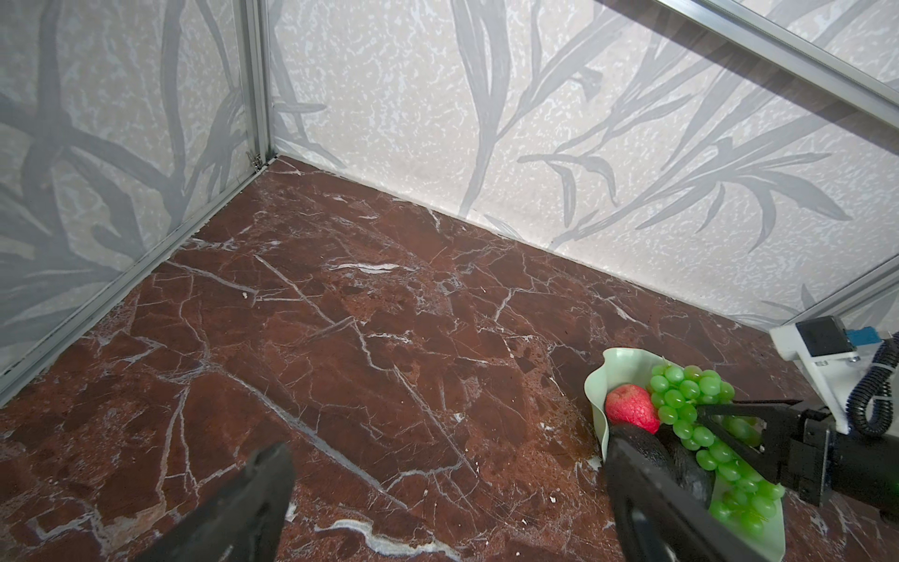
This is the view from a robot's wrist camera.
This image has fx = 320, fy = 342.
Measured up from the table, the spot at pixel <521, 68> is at 9.6 in.
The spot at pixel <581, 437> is 0.0 in above the table.
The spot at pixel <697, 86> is 12.2 in above the table.
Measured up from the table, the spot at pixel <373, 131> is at 3.0 in.
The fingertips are 9.3 in off the table.
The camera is 13.2 in above the table.
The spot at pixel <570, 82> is 9.9 in above the table.
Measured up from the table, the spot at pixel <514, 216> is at 0.9 in.
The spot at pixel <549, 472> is 0.0 in above the table.
